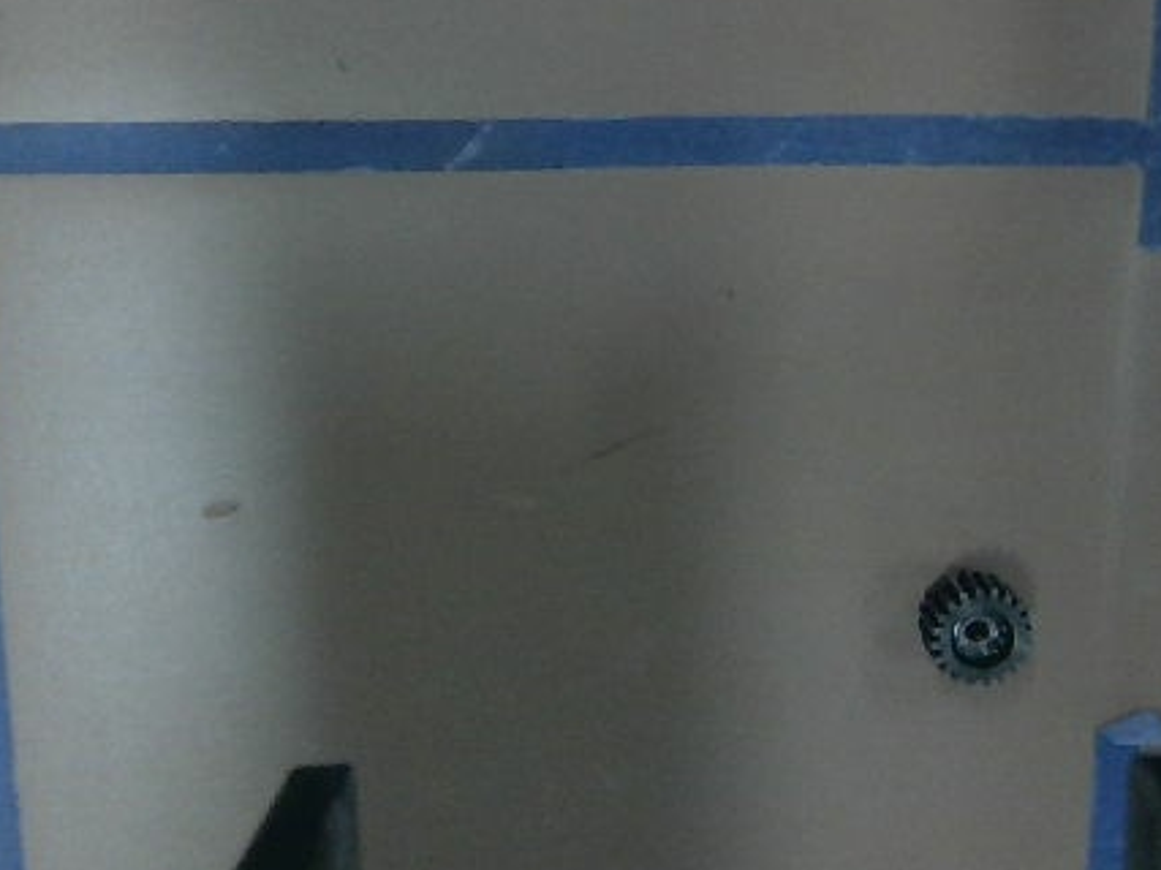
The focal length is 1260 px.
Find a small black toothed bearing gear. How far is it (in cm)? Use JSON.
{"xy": [974, 626], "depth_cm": 26.7}
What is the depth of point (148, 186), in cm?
24.8
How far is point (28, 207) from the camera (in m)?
0.25
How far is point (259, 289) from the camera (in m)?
0.25
